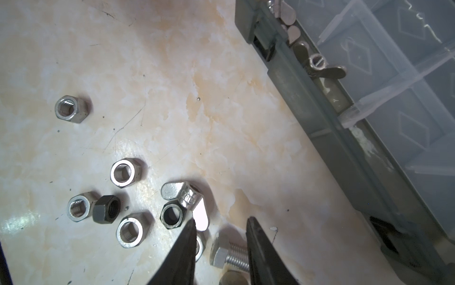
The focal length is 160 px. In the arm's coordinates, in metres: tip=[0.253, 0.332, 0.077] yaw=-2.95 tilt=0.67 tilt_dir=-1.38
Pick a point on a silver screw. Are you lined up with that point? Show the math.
Silver screw: at (229, 255)
Spot straight below the gripper: (219, 204)
Gap right in the picture ≈ 0.007 m
Gap up in the picture ≈ -0.035 m
Picture right, in the arm's axes = (cos(yaw), sin(yaw)) = (cos(-2.95), sin(-2.95)) = (-0.982, -0.190)
Picture up, in the arm's axes = (-sin(yaw), cos(yaw)) = (0.190, -0.982)
Move = gap right × picture right + gap up × picture up = 0.007 × (-0.982, -0.190) + (-0.035) × (0.190, -0.982) = (-0.014, 0.033) m
New position = tip + move = (0.253, 0.332) + (-0.014, 0.033) = (0.239, 0.365) m
Distance to move = √((-0.014)² + 0.033²) = 0.036 m
Lined up (within 0.02 m)? 0.036 ≥ 0.02, so no
